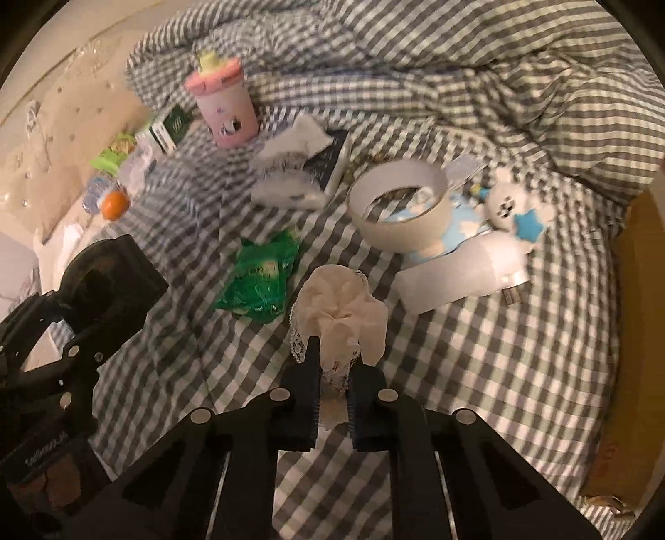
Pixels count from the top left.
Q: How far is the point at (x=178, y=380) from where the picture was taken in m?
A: 0.165 m
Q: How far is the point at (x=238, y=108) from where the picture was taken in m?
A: 0.297 m
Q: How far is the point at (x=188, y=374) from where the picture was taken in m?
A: 0.169 m
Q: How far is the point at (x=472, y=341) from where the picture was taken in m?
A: 0.155 m
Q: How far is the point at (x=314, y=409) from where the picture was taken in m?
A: 0.077 m
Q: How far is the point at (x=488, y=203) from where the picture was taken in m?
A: 0.189 m
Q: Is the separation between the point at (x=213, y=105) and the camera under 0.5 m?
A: Yep
